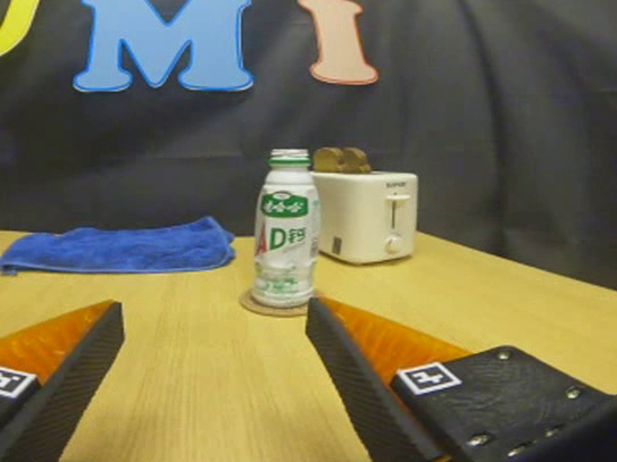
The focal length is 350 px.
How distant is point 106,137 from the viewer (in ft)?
1.76

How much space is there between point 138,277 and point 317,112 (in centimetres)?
50.0

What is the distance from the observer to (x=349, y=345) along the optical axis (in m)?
0.12

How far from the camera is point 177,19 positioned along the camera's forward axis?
20.25 inches

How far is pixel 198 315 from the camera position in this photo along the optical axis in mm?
331

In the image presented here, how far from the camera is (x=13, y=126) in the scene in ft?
1.50

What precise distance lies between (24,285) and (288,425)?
0.36 metres

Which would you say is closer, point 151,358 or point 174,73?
point 151,358

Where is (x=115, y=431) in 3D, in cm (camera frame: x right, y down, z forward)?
(-9.7, 14.5, 14.6)

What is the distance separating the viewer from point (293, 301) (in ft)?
1.19

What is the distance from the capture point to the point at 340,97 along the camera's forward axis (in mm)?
682

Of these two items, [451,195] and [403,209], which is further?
[451,195]

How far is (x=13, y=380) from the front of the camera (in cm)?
5.5

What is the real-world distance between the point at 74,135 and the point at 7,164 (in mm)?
173

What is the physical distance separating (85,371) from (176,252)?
411mm

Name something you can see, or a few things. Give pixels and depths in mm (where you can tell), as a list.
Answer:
- round coaster (272,304): 361 mm
- white water bottle (285,232)
- white toaster (367,216): 516 mm

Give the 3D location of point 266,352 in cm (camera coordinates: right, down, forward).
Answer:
(-2.8, 11.9, 27.8)

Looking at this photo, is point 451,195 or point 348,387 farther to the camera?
point 451,195
